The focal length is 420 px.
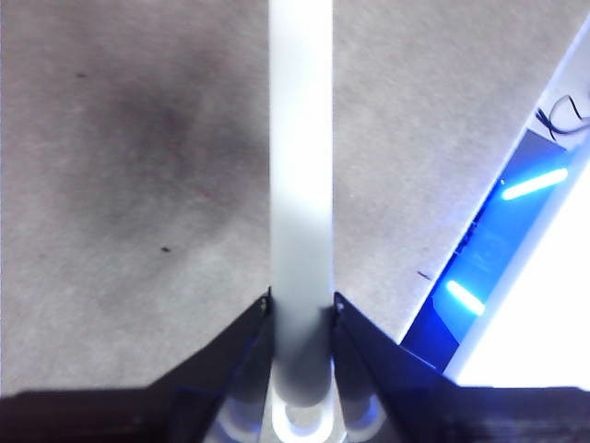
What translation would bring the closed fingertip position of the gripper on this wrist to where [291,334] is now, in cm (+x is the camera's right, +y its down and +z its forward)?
(-0.3, 0.4, -1.8)

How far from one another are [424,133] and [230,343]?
0.194 metres

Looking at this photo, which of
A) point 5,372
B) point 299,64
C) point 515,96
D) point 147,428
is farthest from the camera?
point 5,372

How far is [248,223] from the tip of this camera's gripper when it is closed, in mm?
129

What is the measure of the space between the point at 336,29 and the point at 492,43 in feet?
0.301

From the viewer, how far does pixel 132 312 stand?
26.0cm

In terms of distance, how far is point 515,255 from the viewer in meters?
0.265

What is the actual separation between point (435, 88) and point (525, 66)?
0.171 feet

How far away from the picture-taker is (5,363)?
0.265 m

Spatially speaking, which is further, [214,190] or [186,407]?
[214,190]

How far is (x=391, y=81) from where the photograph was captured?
0.820 feet

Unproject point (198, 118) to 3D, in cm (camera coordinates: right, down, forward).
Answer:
(-6.3, -6.3, 25.6)

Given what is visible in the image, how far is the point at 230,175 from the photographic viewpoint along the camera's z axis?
0.838ft

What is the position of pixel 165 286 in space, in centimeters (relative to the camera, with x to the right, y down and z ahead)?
(-8.4, 4.0, 25.8)

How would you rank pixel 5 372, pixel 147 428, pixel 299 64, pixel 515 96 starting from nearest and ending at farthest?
pixel 147 428
pixel 299 64
pixel 515 96
pixel 5 372

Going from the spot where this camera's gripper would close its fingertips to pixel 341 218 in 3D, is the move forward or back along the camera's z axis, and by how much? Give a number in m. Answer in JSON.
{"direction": "forward", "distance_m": 0.119}

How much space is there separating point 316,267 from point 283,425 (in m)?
0.047

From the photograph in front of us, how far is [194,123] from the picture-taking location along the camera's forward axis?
0.256 m

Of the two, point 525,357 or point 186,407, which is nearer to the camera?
point 186,407

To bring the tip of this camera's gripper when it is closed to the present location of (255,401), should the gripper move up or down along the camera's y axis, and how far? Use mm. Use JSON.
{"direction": "down", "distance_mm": 19}

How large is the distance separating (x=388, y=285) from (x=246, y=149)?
0.118m

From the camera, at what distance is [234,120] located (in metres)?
0.255

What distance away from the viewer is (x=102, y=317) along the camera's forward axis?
261mm

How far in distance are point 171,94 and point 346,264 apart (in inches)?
5.86

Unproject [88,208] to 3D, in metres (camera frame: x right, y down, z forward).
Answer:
(-0.133, -0.009, 0.261)

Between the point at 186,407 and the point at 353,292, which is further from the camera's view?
the point at 353,292

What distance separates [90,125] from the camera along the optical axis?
261 mm
